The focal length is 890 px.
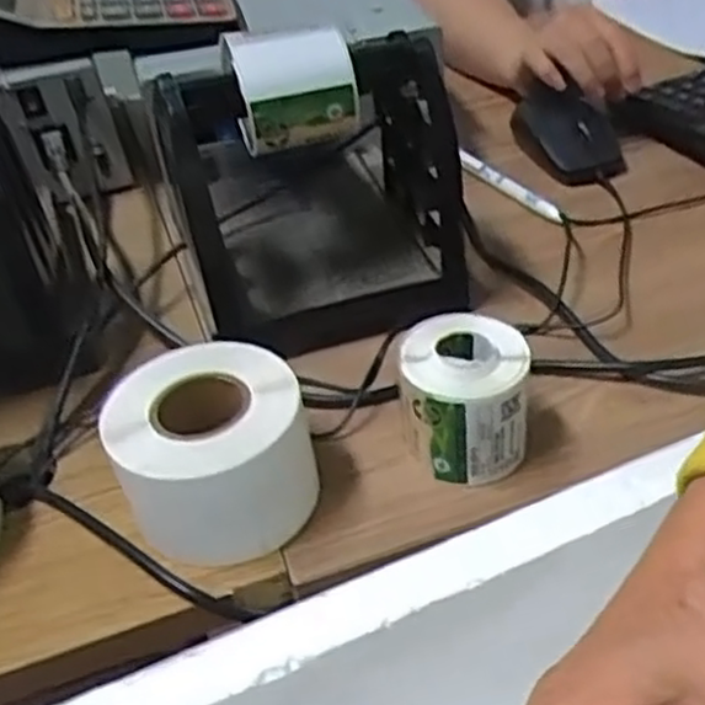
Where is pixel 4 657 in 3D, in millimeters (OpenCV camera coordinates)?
(-149, 131, 381)

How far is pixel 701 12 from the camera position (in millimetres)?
826

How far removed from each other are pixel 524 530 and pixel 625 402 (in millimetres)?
130

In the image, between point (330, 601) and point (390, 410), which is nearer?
point (330, 601)

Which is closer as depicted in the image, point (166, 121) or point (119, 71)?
point (166, 121)

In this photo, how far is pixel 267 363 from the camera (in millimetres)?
428

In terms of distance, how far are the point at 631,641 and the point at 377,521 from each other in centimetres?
20.5

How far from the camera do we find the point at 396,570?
367mm

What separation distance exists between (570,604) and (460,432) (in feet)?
0.315

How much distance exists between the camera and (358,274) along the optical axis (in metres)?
0.537

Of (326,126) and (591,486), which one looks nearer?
(591,486)

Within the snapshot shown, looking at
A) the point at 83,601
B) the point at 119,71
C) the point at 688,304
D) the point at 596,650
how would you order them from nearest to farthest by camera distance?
the point at 596,650 → the point at 83,601 → the point at 688,304 → the point at 119,71

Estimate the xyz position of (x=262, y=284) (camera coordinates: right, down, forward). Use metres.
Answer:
(-0.052, -0.039, 0.530)

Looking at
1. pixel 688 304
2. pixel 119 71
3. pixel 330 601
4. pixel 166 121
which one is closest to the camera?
pixel 330 601

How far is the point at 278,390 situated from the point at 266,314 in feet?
0.354

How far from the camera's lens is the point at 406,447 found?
45.7 centimetres

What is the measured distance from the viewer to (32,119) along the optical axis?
1.958ft

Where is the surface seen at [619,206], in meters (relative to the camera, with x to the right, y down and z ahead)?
(0.182, -0.099, 0.605)

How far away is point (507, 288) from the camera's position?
555mm

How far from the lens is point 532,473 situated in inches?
17.18

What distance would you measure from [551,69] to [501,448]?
12.90 inches

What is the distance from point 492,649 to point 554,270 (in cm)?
26.3

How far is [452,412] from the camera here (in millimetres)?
402
